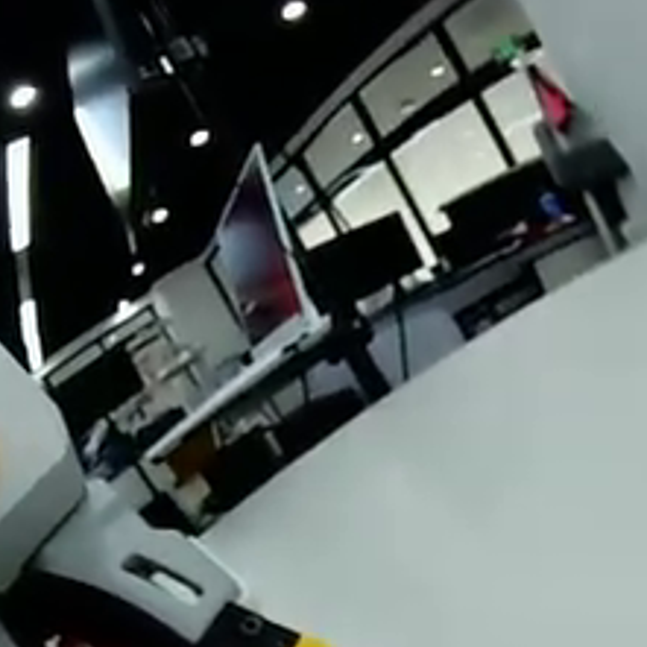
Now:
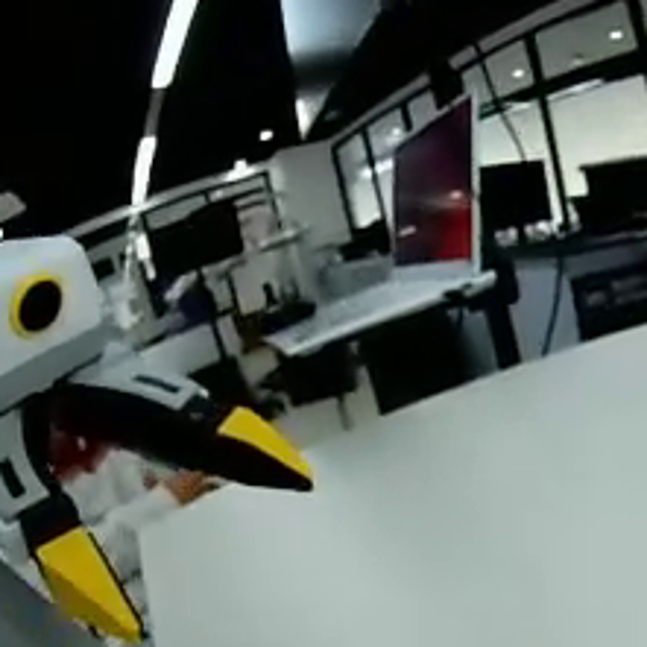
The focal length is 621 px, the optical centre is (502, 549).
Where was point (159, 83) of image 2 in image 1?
[19, 245]
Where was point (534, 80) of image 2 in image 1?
[373, 140]
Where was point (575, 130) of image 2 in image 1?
[425, 175]
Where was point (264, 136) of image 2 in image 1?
[137, 270]
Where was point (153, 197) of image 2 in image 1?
[50, 359]
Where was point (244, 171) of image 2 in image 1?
[129, 310]
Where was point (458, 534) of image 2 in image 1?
[304, 571]
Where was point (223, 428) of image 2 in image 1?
moved
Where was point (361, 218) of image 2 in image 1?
hidden
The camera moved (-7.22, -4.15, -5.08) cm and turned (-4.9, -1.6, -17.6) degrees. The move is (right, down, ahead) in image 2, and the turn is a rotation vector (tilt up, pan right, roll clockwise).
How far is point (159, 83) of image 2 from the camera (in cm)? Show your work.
Same point in image 1: (19, 245)
Lens distortion: too large to triangulate
Depth by eye: about 225.4 cm
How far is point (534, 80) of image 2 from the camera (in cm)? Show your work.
Same point in image 1: (373, 140)
Lens distortion: too large to triangulate
Depth by eye: about 314.5 cm
